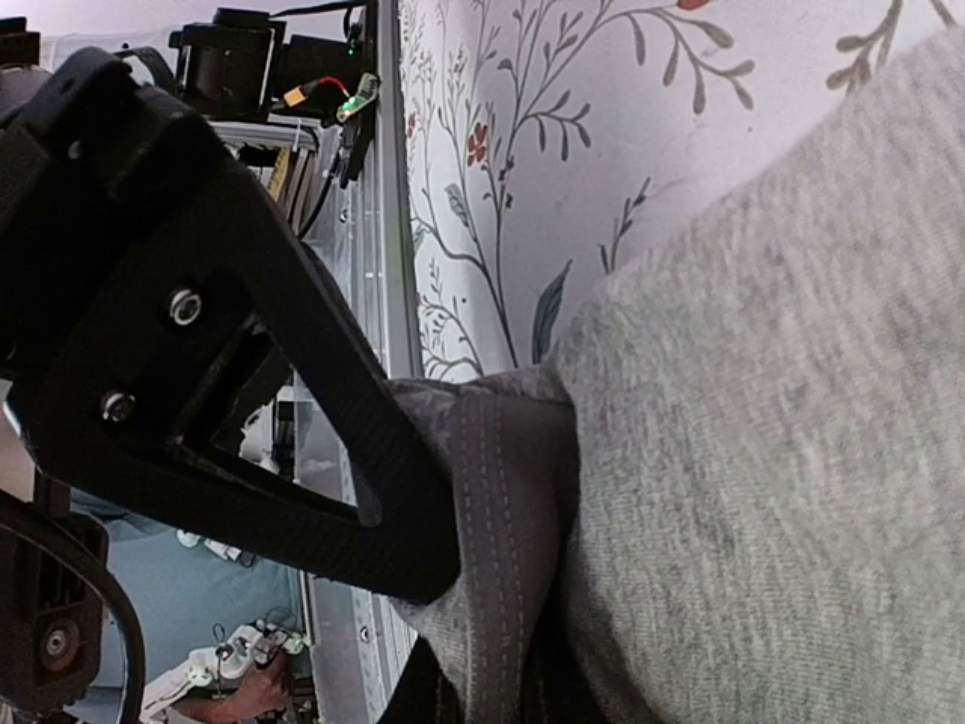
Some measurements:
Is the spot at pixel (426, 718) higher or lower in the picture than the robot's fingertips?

Lower.

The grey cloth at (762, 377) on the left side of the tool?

No.

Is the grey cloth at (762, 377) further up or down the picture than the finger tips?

Up.

